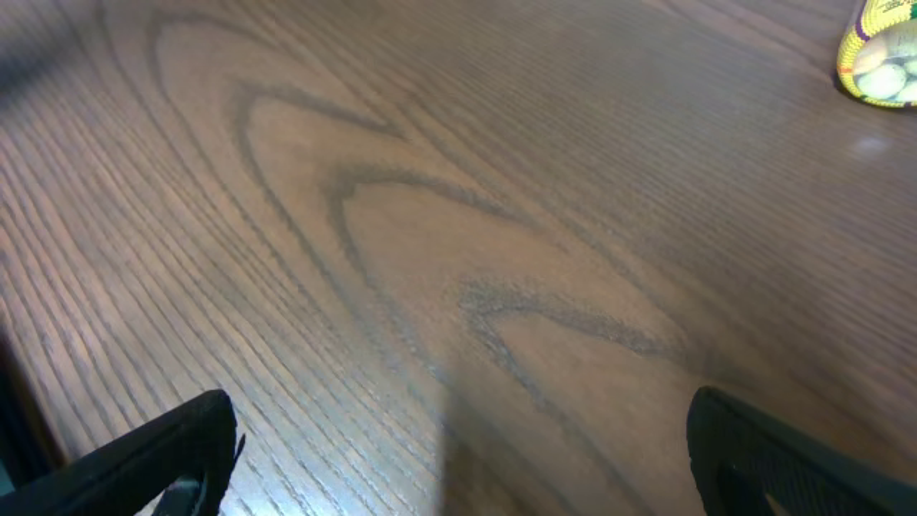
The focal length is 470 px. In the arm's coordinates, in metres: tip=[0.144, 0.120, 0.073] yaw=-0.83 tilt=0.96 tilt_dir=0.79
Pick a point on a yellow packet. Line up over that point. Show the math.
Yellow packet: at (877, 55)
Spot straight below the gripper: (470, 471)
Error right in the picture ≈ 0.199 m
Error up in the picture ≈ 0.179 m
Picture right, in the arm's axes = (cos(yaw), sin(yaw)) = (cos(-0.83), sin(-0.83)) = (0.675, -0.738)
Picture up, in the arm's axes = (-sin(yaw), cos(yaw)) = (0.738, 0.675)
Move = error right × picture right + error up × picture up = 0.199 × (0.675, -0.738) + 0.179 × (0.738, 0.675) = (0.266, -0.026) m
Target = tip + move = (0.144, 0.120) + (0.266, -0.026) = (0.410, 0.094) m
Length of the move = √(0.266² + (-0.026)²) = 0.267 m
Lined up to begin with (within 0.02 m)? 0.267 ≥ 0.02, so no
